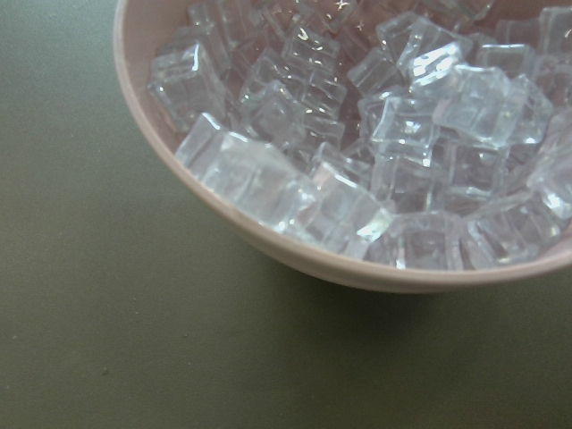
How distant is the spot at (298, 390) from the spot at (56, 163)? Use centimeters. It comes to 17.6 centimeters.
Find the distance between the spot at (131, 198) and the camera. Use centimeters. The spot at (131, 198) sits about 22.1 centimeters away.
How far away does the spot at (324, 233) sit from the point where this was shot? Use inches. Around 4.8 inches.
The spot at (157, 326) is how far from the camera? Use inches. Around 7.6 inches.
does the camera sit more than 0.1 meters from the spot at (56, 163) yes
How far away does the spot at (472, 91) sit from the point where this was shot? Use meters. Approximately 0.159 meters.
